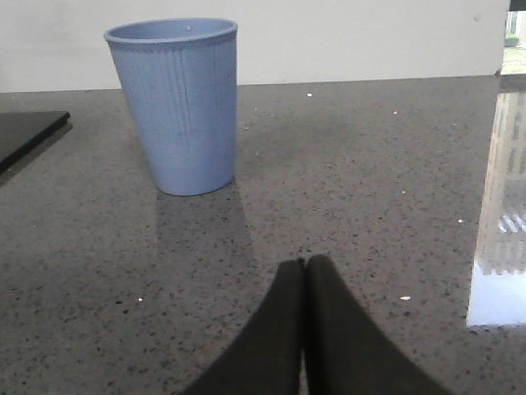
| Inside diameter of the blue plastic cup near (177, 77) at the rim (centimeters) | 7.7 |
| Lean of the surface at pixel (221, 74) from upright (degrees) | 7 |
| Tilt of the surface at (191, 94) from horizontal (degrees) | 82 |
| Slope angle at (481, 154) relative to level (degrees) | 0 |
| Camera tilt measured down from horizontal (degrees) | 29 |
